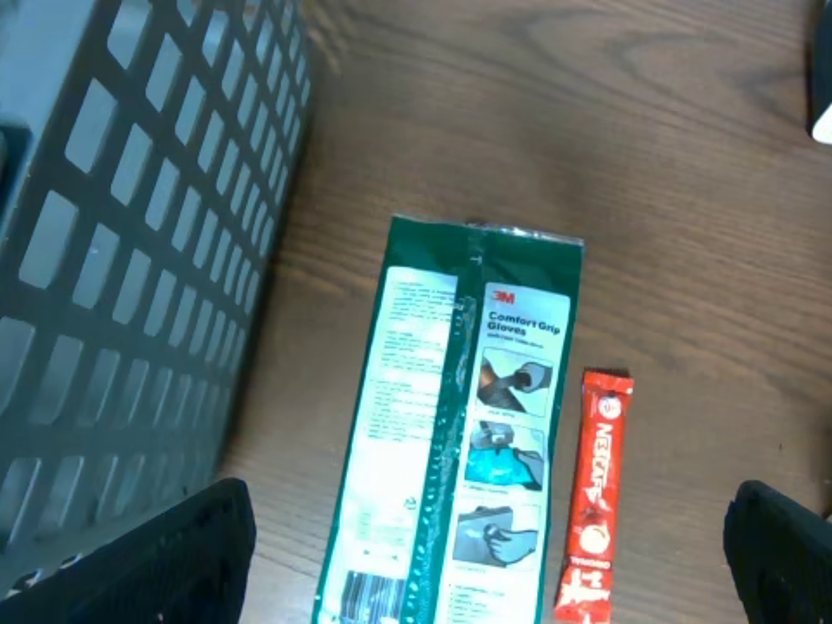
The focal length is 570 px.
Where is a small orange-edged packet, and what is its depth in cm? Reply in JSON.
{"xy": [595, 598], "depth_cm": 34.5}
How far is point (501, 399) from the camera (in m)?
0.366
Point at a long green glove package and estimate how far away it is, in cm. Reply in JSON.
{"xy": [437, 543], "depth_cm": 34.2}
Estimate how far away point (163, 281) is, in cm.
21.9
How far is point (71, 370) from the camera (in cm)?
17.2
